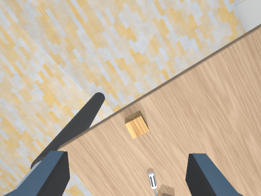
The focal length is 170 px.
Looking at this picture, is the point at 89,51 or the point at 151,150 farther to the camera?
the point at 89,51

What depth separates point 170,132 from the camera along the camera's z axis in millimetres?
465

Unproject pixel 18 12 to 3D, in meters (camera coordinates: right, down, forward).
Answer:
(-0.763, -0.583, 1.144)

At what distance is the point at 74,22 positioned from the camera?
116.2cm

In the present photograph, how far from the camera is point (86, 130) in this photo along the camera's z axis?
1.564 ft

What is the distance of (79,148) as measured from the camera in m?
0.47

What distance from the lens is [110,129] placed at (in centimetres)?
46.1

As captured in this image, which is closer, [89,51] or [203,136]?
[203,136]

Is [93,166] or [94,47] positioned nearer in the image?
[93,166]

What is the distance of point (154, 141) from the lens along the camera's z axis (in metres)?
0.47

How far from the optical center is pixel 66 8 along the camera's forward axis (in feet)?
3.74

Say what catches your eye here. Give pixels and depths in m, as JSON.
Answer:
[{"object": "cube", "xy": [136, 124], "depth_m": 0.411}, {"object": "screwdriver", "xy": [152, 181], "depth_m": 0.481}]

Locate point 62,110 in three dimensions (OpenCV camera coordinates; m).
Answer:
(-0.527, 0.097, 1.315)

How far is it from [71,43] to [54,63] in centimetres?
19.5

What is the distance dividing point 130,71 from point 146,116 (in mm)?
832

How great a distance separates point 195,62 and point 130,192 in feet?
3.36

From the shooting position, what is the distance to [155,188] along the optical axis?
0.51 m

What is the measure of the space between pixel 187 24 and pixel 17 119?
1464mm
